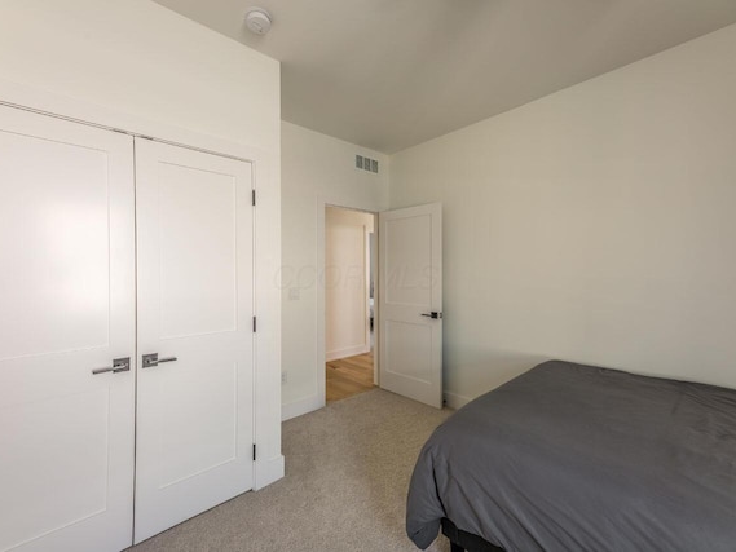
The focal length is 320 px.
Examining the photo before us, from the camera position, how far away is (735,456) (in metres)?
1.27

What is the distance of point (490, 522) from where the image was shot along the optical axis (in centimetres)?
130

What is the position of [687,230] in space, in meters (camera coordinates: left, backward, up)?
(-2.04, -2.17, 0.29)

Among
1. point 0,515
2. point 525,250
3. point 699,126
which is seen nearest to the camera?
point 0,515

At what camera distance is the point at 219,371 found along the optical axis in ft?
6.31

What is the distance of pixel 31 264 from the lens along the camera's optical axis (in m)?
1.36

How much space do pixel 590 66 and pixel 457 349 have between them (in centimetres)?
257

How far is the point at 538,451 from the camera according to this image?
52.0 inches

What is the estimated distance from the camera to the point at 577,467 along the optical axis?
4.03ft

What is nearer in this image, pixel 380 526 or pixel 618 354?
pixel 380 526

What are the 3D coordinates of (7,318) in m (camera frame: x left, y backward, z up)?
(1.54, -1.31, -0.18)

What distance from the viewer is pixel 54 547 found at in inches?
55.4

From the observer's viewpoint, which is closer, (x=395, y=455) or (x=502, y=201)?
(x=395, y=455)

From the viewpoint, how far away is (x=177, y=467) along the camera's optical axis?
1768mm

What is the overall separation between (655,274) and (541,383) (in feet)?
3.66

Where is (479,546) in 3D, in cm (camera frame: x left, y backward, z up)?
(-47, -141, -116)

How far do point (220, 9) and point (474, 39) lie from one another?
59.0 inches

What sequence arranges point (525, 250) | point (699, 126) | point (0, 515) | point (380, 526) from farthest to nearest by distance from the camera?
point (525, 250)
point (699, 126)
point (380, 526)
point (0, 515)

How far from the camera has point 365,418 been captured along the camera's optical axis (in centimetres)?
316

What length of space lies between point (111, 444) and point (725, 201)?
369 centimetres

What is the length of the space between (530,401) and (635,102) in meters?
2.20

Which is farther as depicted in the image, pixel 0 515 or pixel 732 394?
pixel 732 394

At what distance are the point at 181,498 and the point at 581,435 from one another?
207 centimetres
